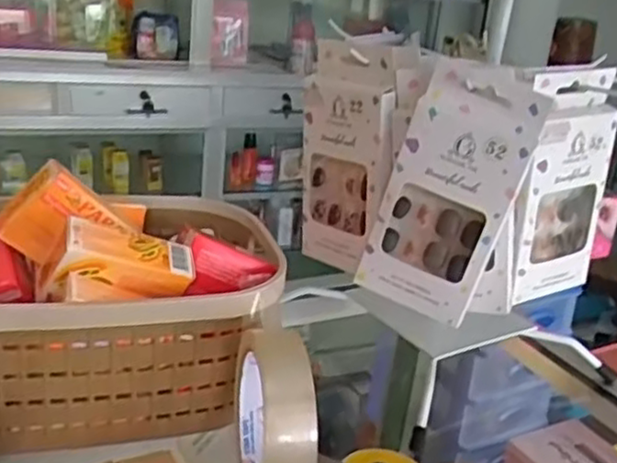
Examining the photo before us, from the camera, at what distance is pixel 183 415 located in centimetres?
43.3

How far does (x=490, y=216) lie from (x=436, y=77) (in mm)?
82

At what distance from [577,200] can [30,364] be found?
33.3cm

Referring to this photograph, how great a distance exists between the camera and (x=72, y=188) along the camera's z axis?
0.424 metres

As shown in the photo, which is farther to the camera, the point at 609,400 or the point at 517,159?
the point at 609,400

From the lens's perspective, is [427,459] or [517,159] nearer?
[517,159]

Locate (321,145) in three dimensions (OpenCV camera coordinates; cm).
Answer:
(0.8, -5.5, 46.5)

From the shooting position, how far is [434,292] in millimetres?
427

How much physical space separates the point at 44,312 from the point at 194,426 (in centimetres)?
11.9

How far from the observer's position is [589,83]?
43.8 centimetres

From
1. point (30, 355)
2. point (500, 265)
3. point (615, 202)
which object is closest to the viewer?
point (30, 355)

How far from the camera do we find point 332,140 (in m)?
0.457

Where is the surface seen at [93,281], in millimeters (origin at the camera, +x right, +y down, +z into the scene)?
(-118, 27, 401)

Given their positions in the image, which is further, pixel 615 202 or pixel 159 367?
pixel 615 202

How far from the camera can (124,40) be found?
1.917 metres

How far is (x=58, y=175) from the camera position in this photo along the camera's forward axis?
41.8 cm

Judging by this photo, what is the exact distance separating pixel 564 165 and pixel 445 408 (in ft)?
1.290

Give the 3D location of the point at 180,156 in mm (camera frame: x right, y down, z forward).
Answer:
(-400, -234, 2293)

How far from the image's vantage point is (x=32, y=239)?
41.9 cm

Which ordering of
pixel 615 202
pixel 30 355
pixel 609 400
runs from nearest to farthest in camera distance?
pixel 30 355
pixel 609 400
pixel 615 202

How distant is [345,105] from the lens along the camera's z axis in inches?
17.41

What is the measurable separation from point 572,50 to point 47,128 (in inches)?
73.93

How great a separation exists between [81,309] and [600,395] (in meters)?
0.377
